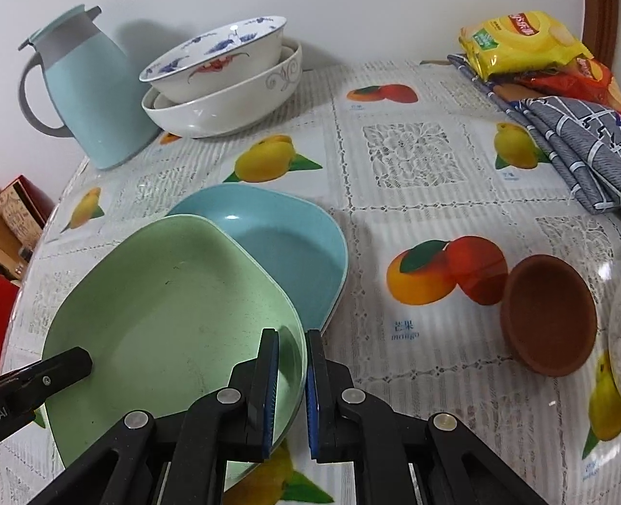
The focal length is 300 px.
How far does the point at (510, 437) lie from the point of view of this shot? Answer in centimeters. Roughly 11.3 centimeters.
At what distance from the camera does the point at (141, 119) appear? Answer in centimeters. It's 32.7 centimeters away.
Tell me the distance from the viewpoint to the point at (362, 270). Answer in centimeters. Roughly 18.6 centimeters from the viewpoint.
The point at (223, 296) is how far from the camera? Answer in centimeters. About 15.3 centimeters from the camera.
